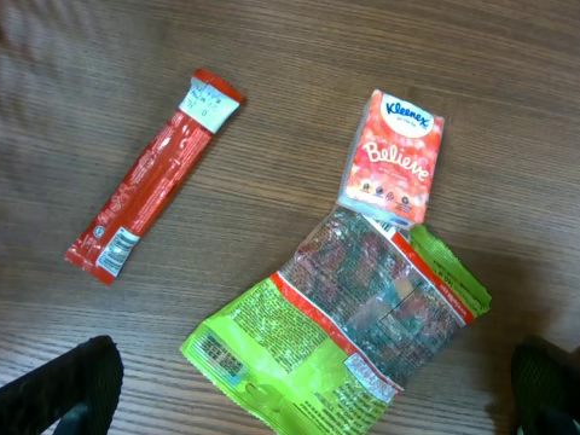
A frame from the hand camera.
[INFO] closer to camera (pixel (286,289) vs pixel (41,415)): pixel (41,415)
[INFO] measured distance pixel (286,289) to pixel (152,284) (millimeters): 92
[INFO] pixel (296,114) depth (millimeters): 265
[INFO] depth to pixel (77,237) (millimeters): 267
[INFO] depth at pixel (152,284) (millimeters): 273
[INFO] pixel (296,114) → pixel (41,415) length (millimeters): 224
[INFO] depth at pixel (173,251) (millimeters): 271
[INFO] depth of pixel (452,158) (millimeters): 273
